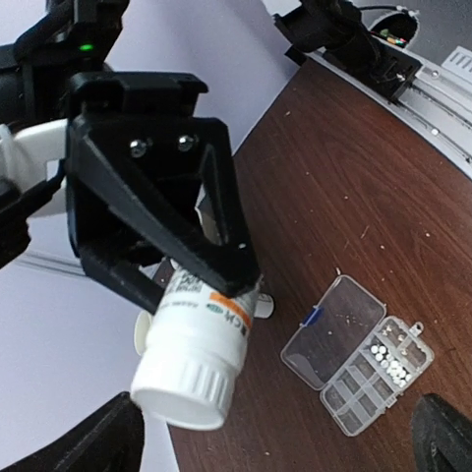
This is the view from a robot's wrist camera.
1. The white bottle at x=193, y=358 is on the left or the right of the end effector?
Pretty sure it's left.
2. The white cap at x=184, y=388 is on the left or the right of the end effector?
Pretty sure it's left.
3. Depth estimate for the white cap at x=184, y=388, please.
The white cap at x=184, y=388 sits about 8.2 cm away.
